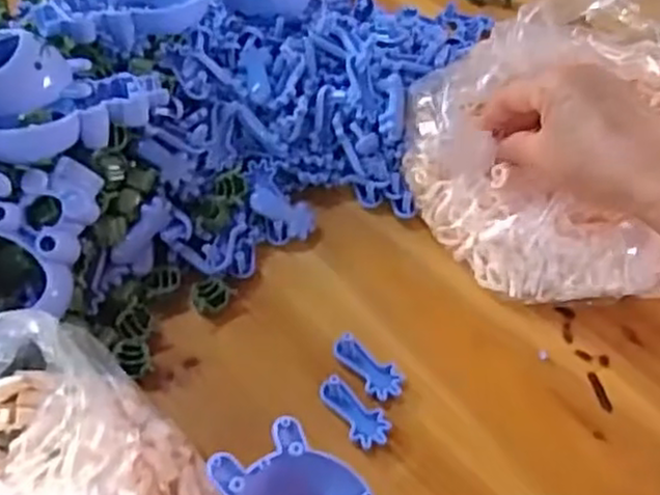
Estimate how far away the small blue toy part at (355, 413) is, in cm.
36.1
